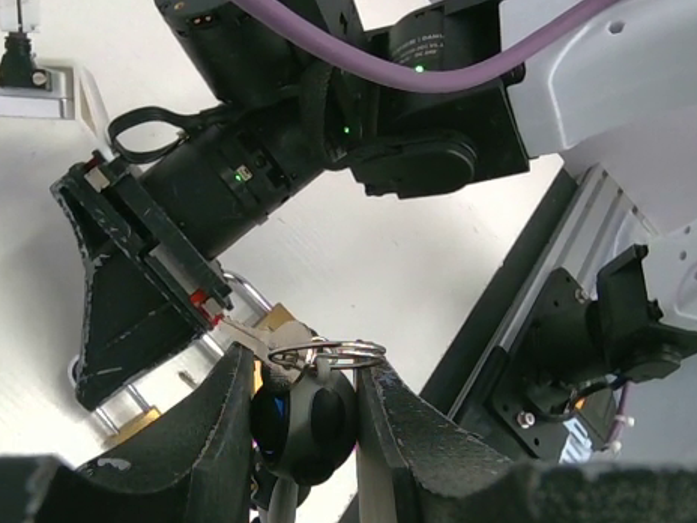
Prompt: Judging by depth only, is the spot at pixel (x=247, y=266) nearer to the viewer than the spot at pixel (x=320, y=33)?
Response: no

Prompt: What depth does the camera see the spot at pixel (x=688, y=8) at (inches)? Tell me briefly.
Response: Maybe 8.6in.

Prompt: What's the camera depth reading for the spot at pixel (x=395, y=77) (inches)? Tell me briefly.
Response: About 8.4in from the camera.

